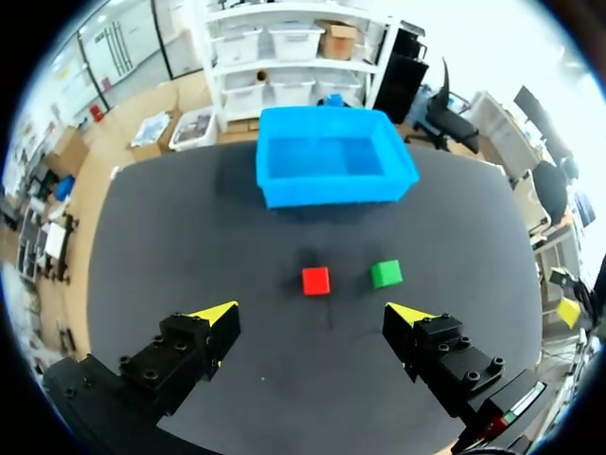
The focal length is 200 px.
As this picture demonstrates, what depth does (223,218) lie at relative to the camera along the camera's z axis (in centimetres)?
28.2

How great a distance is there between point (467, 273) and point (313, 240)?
29.3 cm

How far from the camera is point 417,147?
1.292ft

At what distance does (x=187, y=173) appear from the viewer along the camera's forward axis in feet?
1.010

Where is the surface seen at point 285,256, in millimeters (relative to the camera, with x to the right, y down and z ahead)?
(-36, 33, 270)

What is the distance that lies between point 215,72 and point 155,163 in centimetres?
102.7

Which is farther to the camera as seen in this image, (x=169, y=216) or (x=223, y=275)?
(x=169, y=216)

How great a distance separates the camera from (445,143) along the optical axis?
1.350 metres

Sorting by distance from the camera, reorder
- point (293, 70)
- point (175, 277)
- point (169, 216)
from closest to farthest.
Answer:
point (175, 277)
point (169, 216)
point (293, 70)

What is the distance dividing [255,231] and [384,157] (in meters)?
0.262

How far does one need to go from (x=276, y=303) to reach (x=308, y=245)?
9.0 centimetres

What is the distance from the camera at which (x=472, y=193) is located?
361mm

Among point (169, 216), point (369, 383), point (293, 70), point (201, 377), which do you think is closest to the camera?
point (201, 377)

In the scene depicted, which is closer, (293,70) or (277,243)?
(277,243)

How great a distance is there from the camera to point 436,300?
26.1cm

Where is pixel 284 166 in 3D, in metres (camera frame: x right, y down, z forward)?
(-0.046, -0.112, 0.326)

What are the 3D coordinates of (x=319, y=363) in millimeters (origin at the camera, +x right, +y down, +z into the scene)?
(10, 170, 219)

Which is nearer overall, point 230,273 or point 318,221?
point 230,273

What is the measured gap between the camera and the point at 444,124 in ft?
3.199

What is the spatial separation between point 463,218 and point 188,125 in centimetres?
171.3

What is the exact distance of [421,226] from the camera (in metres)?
0.309

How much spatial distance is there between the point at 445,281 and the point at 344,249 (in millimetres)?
188

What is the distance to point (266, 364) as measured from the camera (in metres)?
0.212
